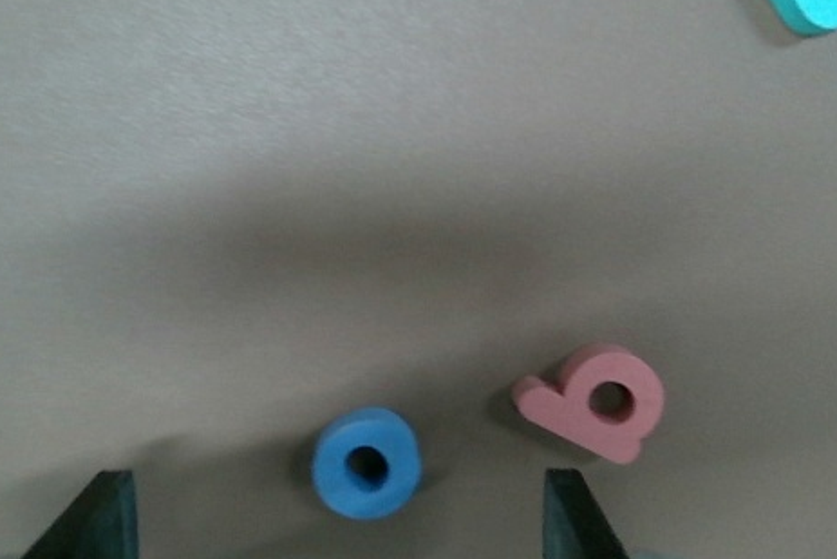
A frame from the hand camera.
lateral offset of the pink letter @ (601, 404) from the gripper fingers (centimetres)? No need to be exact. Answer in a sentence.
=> The horizontal offset in the image from the tool tip to the pink letter @ (601, 404) is 6 cm right.
